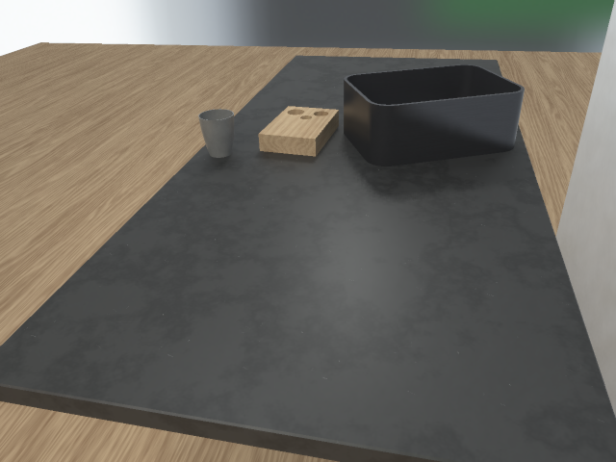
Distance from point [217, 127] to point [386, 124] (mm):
329
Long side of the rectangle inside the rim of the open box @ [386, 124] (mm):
306
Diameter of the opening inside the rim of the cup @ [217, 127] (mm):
67
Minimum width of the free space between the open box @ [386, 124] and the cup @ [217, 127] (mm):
240
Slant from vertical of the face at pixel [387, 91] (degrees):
0
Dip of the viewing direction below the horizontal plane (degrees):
31
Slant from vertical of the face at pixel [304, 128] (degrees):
90
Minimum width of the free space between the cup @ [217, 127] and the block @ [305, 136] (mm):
49
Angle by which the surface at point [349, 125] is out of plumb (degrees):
0
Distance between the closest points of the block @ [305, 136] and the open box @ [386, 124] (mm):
20
